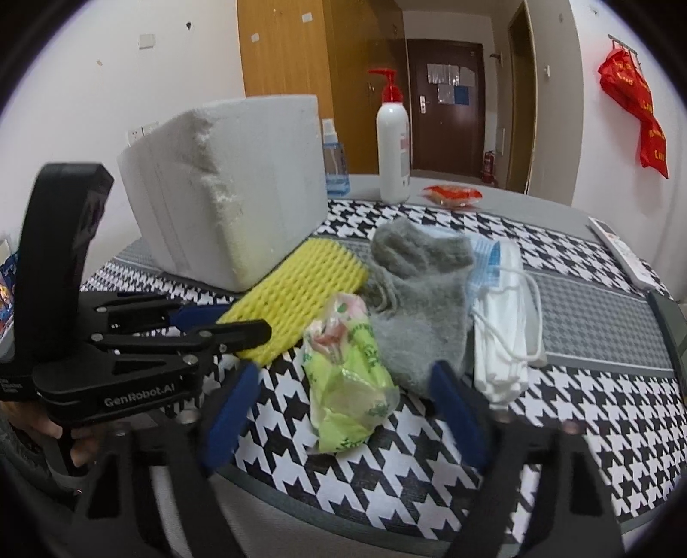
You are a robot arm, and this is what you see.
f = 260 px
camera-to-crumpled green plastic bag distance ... 0.104 m
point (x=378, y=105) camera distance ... 1.791 m
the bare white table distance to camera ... Not in frame
